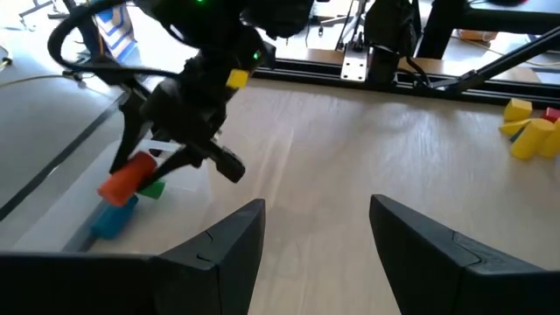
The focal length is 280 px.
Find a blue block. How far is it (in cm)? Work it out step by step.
Pixel: (114, 219)
Opposite edges: (105, 208), (125, 223)
Span in the image = √((125 − 105)² + (223 − 208)²) = 25 px
True span ≈ 3.2 cm
Distance from the camera = focal length × true span ÷ span in the image = 280 × 3.2 ÷ 25 = 35.8 cm
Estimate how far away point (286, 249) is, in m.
0.354
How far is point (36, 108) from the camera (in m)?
2.042
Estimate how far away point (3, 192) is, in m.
1.511
